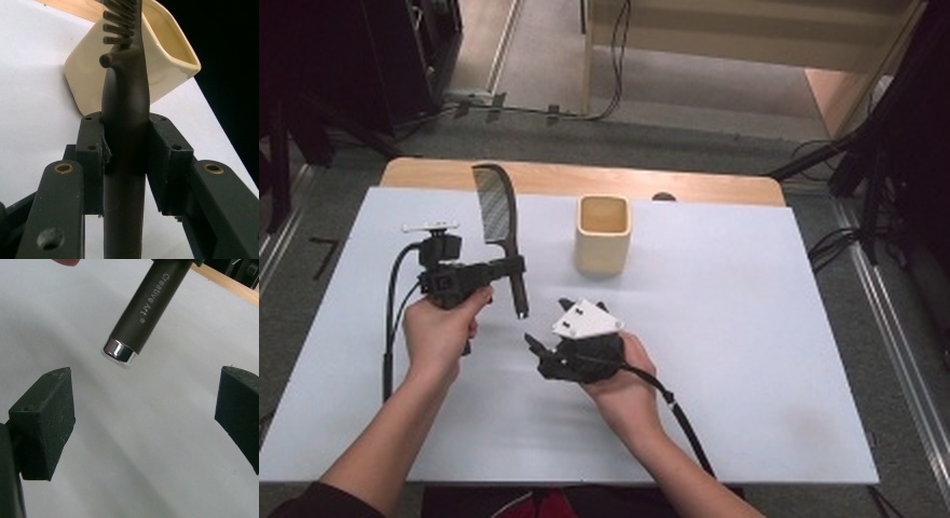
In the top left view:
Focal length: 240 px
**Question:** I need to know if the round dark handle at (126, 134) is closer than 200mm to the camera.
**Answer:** yes

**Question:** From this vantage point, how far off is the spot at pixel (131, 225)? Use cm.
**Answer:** 10.0cm

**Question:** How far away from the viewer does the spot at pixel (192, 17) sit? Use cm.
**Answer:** 126.9cm

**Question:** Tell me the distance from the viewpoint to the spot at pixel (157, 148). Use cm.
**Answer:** 8.9cm

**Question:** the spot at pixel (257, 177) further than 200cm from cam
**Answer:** no

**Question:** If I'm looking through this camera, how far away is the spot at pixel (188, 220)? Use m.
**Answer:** 0.079m

